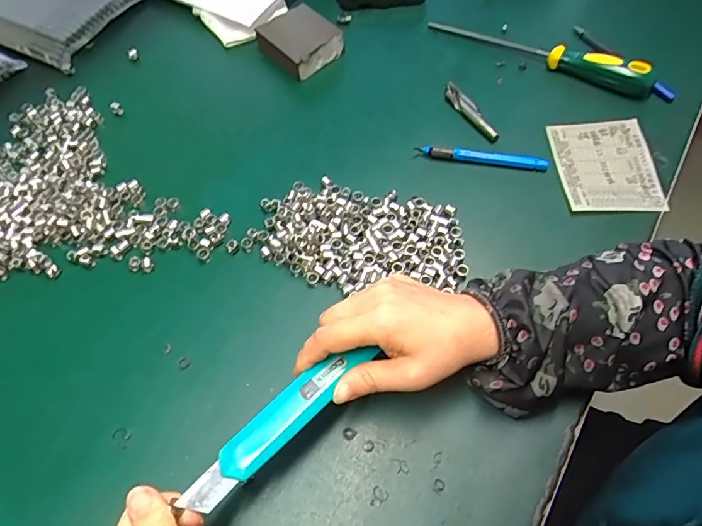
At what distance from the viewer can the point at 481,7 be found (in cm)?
60.1

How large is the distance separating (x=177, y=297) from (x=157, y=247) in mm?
56

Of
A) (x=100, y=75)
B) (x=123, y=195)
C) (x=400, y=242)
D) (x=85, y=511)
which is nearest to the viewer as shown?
(x=85, y=511)

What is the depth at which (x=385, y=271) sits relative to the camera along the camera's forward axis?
398 mm

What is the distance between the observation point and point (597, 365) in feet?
1.026

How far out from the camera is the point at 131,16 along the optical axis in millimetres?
623

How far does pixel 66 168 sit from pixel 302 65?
0.260m

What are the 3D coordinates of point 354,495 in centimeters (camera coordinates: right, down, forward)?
(0.3, 15.9, 32.1)

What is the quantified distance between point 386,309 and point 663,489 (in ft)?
0.593

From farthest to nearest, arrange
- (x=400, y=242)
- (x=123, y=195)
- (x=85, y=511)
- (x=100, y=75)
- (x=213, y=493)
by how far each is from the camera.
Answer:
(x=100, y=75)
(x=123, y=195)
(x=400, y=242)
(x=85, y=511)
(x=213, y=493)

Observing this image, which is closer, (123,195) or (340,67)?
(123,195)

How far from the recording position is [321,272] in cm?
40.3

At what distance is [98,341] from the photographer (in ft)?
1.281

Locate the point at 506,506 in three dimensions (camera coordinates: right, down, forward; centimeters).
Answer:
(10.4, 16.4, 31.2)

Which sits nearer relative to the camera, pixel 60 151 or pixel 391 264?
pixel 391 264

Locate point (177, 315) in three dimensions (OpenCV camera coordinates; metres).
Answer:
(-0.142, 0.044, 0.396)

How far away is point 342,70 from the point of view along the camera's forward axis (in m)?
0.555

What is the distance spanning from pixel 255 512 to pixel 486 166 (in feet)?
1.175

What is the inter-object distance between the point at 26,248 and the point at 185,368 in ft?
0.643

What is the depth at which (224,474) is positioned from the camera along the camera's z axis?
275 millimetres

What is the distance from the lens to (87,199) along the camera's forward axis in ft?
1.476

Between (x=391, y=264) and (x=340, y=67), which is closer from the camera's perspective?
(x=391, y=264)

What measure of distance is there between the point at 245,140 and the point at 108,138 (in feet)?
0.470
